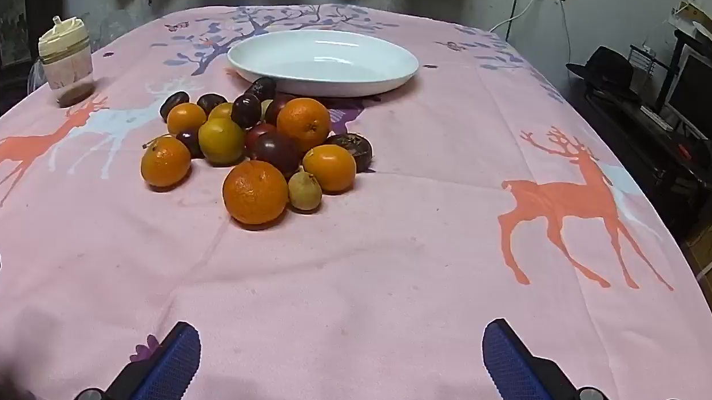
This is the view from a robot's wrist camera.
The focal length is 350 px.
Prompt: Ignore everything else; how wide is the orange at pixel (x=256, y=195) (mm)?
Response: 43 millimetres.

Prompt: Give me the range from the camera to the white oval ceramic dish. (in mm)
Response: 475 millimetres.

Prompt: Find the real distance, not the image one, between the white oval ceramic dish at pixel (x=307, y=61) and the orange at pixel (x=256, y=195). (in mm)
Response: 341 millimetres.

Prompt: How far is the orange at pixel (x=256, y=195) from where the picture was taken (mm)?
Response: 215 millimetres.

